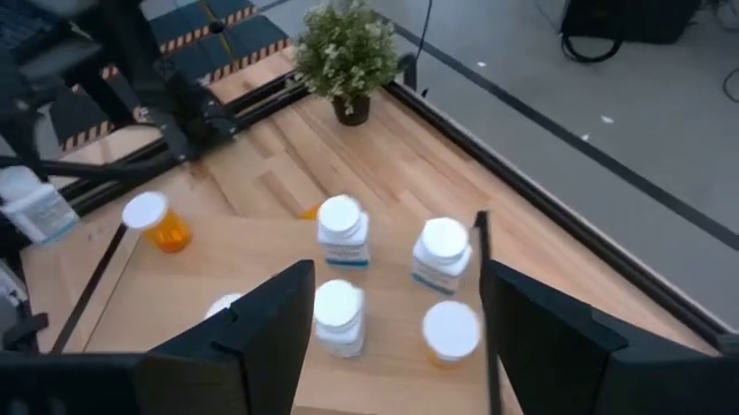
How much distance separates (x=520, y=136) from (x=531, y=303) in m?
1.896

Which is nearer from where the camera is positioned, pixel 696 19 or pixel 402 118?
pixel 402 118

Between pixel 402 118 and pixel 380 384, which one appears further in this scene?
pixel 402 118

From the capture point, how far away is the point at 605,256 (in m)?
0.535

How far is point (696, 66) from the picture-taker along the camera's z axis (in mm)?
1954

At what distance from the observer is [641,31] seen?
201.1cm

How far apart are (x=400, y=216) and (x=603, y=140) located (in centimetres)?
158.2

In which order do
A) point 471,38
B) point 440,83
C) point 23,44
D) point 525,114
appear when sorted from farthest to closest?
point 471,38
point 440,83
point 525,114
point 23,44

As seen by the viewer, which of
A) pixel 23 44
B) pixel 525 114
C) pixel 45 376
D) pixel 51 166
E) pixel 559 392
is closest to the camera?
pixel 45 376

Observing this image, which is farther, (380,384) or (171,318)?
(171,318)

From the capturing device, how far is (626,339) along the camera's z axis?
62 mm

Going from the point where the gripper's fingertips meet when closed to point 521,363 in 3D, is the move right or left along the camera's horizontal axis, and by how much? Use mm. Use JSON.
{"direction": "right", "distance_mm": 24}

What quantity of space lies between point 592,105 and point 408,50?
1064 millimetres

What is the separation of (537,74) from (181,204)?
2.001 meters

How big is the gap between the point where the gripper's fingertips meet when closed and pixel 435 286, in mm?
271

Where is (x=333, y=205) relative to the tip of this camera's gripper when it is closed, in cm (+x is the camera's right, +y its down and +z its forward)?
(-4.2, -2.2, 24.4)

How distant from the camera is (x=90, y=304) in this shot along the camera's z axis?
399 mm

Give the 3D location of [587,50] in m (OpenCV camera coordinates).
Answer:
(1.231, -0.889, 2.072)

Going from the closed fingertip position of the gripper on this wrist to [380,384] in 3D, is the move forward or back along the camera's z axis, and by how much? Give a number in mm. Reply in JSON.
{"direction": "forward", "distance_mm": 230}

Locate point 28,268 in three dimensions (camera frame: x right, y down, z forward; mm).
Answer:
(-562, 98, 617)

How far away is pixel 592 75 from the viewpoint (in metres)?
1.987

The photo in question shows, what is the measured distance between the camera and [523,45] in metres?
2.189

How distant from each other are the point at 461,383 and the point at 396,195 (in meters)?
0.353

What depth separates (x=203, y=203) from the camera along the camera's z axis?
2.170 ft

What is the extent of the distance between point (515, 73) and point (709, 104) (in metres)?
0.915

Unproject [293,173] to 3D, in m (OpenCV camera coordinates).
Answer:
(-0.132, -0.065, 0.682)

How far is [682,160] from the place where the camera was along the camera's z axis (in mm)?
1640
